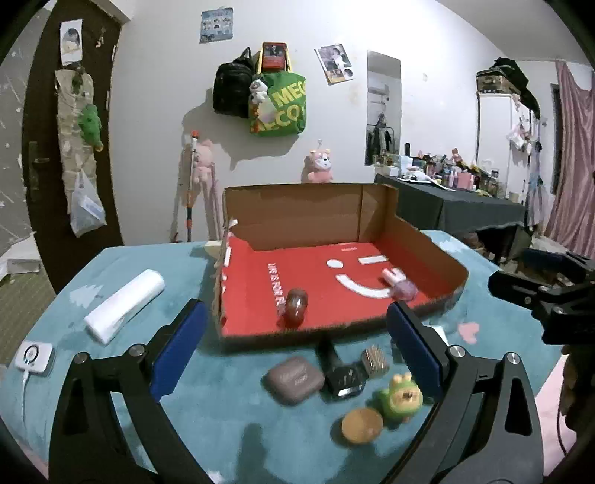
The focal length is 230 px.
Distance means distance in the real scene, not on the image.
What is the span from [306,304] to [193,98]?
4.525 feet

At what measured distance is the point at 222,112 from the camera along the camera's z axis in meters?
1.124

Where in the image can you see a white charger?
(34, 357)

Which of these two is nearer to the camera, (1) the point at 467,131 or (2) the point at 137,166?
(2) the point at 137,166

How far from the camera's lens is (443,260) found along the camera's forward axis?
330mm

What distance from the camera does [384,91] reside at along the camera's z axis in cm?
130.1

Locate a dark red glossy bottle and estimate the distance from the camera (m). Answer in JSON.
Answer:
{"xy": [295, 303], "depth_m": 0.291}

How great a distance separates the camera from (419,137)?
1.485m

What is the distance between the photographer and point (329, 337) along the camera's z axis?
25.7cm

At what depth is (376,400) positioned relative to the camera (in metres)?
0.182

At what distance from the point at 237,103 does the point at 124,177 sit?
0.891 metres

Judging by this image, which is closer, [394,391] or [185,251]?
[394,391]

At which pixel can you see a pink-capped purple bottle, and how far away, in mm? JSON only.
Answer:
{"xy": [399, 285], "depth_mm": 336}

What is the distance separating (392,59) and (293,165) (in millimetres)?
1141

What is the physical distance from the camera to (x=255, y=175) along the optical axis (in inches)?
54.28

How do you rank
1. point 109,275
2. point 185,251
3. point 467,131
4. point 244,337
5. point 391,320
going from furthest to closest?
point 467,131
point 185,251
point 109,275
point 244,337
point 391,320

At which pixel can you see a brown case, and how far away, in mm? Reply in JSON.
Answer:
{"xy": [294, 379], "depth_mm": 196}

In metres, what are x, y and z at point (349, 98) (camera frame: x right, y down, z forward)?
(0.358, -0.920, 1.287)

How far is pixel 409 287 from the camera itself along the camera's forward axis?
327mm

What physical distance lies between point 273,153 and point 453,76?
1820 mm

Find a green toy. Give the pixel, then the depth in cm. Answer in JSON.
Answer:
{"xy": [399, 396], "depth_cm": 15.6}

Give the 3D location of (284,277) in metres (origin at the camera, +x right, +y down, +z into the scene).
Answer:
(-0.019, 0.068, 0.393)

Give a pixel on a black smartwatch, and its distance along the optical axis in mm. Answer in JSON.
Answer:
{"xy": [343, 379], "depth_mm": 193}
